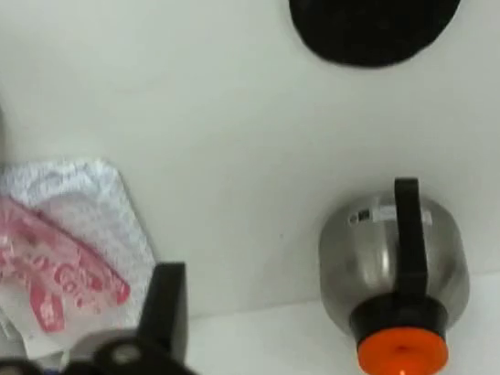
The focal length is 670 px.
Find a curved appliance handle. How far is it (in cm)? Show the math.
Pixel: (406, 190)
Opposite edges: (409, 178), (412, 299)
Size in pixels = sqrt((412 - 409)^2 + (299 - 178)^2) = 121 px
Actual size: about 12.1 cm
Distance from the camera = focal length * actual size / size in pixels = 670 * 12.1 / 121 = 67.0 cm
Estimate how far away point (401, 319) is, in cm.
67.3
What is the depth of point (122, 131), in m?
0.735
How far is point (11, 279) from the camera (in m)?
0.761
